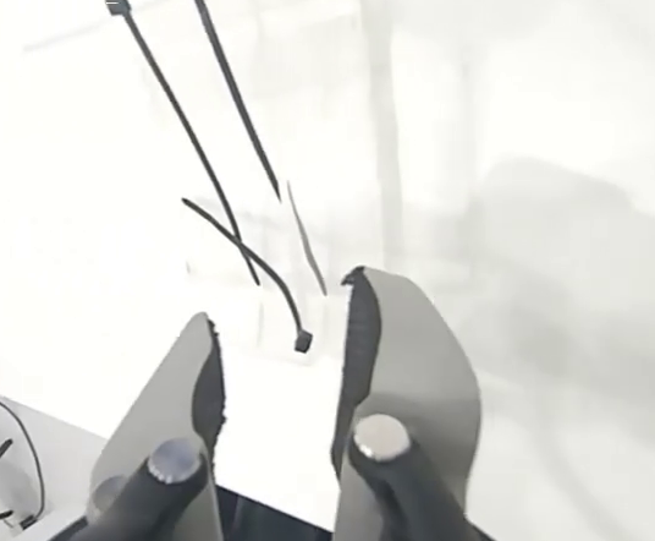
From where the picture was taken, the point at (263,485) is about 10.0 in away.
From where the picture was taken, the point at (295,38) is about 6.6 in away.
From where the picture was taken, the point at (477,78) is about 5.7 in away.
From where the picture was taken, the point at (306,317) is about 7.9 in away.
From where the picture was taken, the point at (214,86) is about 7.5 in away.
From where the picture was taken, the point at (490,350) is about 6.6 in away.
